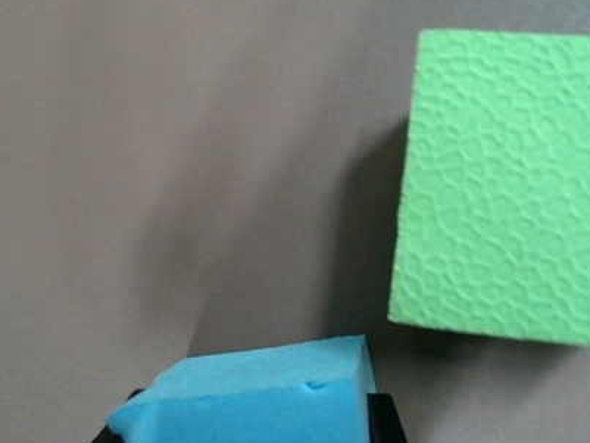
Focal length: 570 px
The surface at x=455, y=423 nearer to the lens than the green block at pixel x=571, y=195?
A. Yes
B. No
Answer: B. No
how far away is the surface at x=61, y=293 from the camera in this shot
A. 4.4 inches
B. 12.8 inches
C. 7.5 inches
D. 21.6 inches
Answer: C. 7.5 inches
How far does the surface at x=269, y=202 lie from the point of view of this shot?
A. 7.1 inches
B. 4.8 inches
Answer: A. 7.1 inches
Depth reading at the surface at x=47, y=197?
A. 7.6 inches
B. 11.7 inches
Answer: A. 7.6 inches
